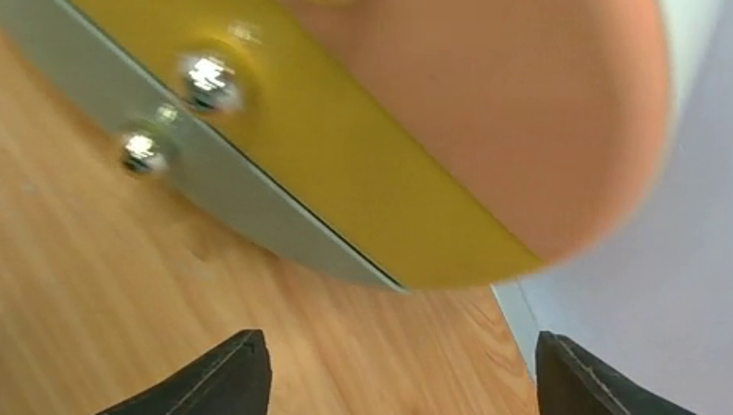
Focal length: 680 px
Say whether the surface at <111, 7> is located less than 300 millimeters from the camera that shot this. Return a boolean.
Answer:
true
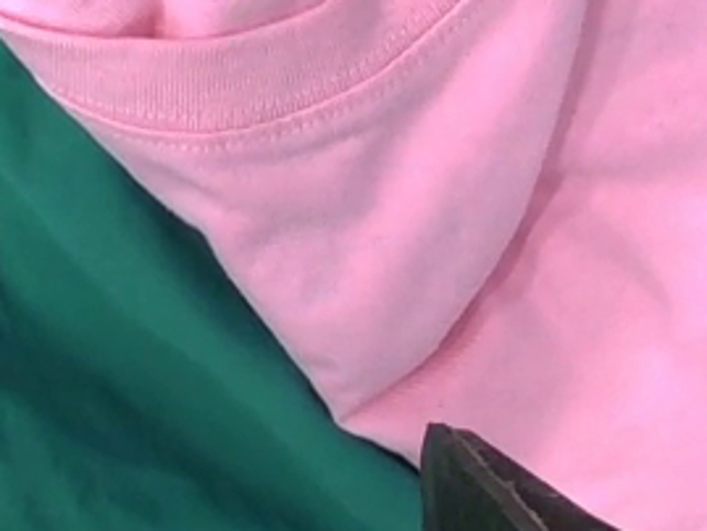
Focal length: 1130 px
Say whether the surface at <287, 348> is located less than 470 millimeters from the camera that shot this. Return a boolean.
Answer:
true
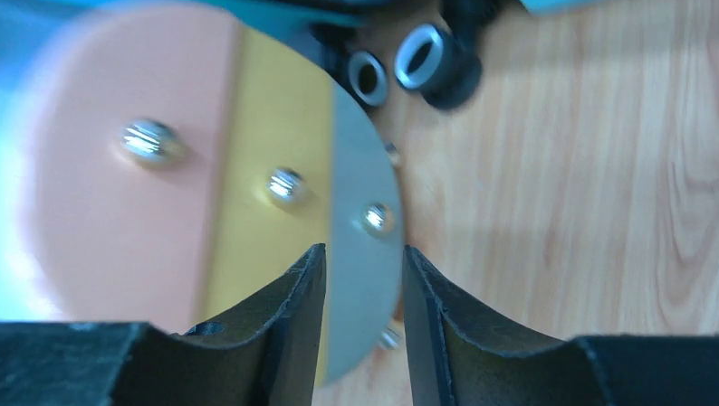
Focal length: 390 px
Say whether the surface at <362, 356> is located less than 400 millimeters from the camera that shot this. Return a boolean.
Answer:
true
